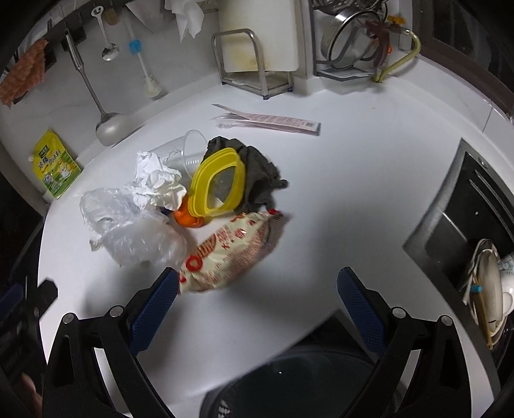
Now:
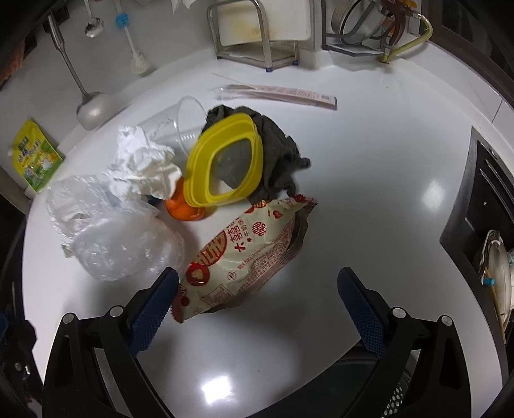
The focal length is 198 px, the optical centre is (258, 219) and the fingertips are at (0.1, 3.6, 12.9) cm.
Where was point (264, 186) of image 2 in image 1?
[245, 202]
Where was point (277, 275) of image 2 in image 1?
[253, 268]
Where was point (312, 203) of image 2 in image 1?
[281, 215]
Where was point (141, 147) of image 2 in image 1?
[156, 169]
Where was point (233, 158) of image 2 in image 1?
[225, 181]
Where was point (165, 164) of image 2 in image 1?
[174, 184]
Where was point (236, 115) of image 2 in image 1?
[227, 148]
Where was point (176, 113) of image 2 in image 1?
[183, 143]
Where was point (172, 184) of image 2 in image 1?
[179, 199]
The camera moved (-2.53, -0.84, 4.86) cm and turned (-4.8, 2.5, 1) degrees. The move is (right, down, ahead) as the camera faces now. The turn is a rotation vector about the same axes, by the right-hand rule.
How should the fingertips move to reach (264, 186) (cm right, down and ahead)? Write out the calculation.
Match in image 1: (245, 202)
Lens distortion: small
Corrected for the turn = (245, 202) rotated by (4.8, -2.5, -1) degrees = (236, 185)
Disparity in x = 236 - 264 = -28 px
Pixels from centre = 236 - 258 = -22 px
Depth = (focal length * move right - pixels from centre * move ahead) / disparity = (198 * (-2.53) - (-22) * 4.86) / (-28) = (-500.94 - (-106.92)) / (-28) = -394.02 / (-28) = 14.1 cm
Right of the camera = (x - centre x) * depth / focal length = (264 - 258) * 14.1 / 198 = 0.4 cm
Down from the camera = (y - centre y) * depth / focal length = (186 - 219) * 14.1 / 198 = -2.4 cm
From the fingertips = (right, down, depth) - fingertips = (0.4, -2.4, 14.1) - (0.1, 3.6, 12.9) = (0.3, -6.0, 1.2) cm
If I closed now, would that point be between the fingertips? no
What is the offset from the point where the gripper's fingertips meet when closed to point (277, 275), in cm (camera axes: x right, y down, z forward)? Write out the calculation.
Match in image 1: (253, 268)
Lens distortion: small
Corrected for the turn = (253, 268) rotated by (4.8, -2.5, -1) degrees = (245, 251)
Disparity in x = 245 - 277 = -32 px
Pixels from centre = 245 - 258 = -13 px
Depth = (focal length * move right - pixels from centre * move ahead) / disparity = (198 * (-2.53) - (-13) * 4.86) / (-32) = (-500.94 - (-63.18)) / (-32) = -437.76 / (-32) = 13.7 cm
Right of the camera ≈ 1.4 cm
Down from the camera ≈ 4.0 cm
From the fingertips = (right, down, depth) - fingertips = (1.4, 4.0, 13.7) - (0.1, 3.6, 12.9) = (1.3, 0.4, 0.8) cm
If I closed now, would that point be between the fingertips? maybe
